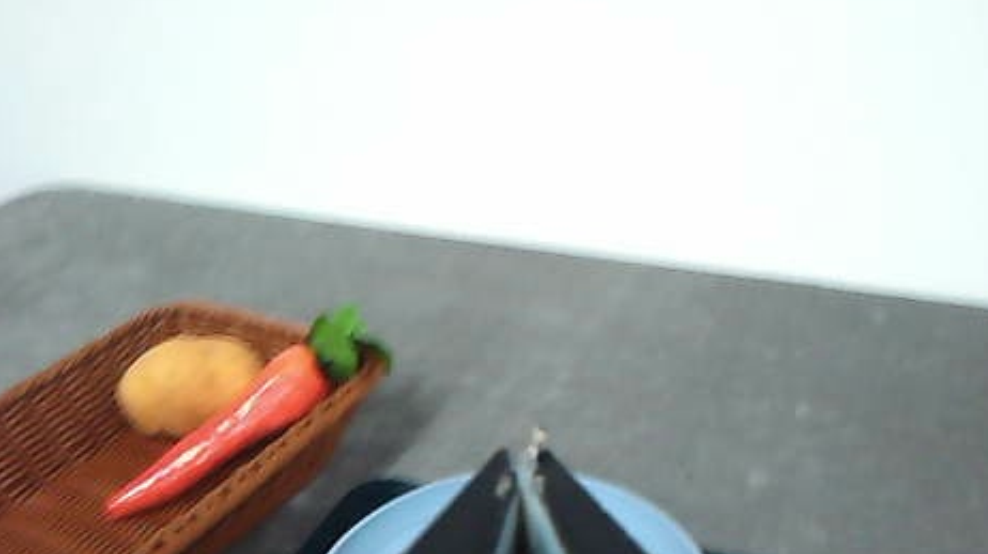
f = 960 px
| breadth of the tan potato (meters) | 0.080 |
